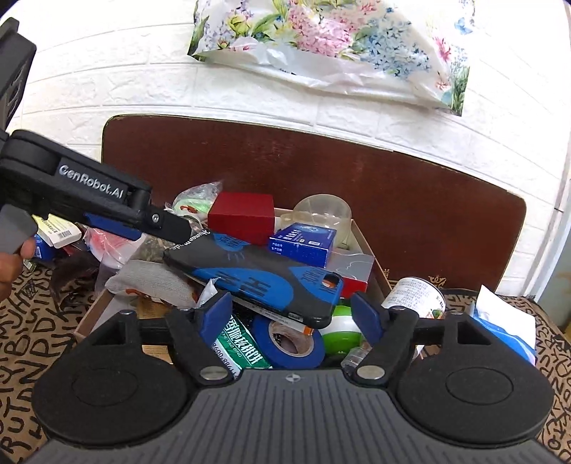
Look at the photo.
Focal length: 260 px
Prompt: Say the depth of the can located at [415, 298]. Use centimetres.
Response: Roughly 17.6 cm

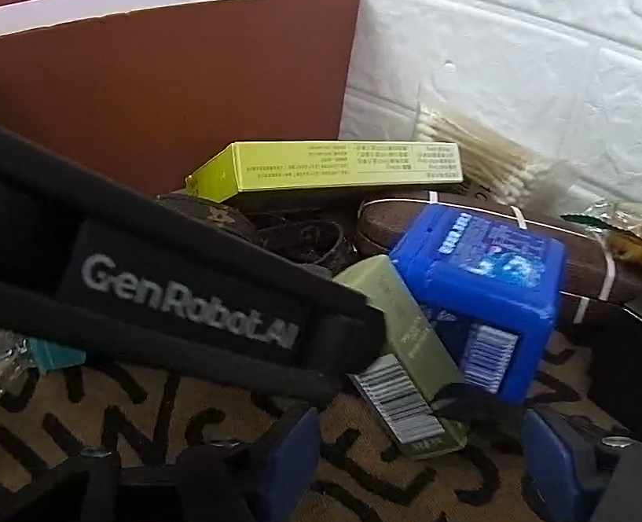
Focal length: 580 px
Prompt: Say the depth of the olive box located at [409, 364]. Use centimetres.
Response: Roughly 17.1 cm

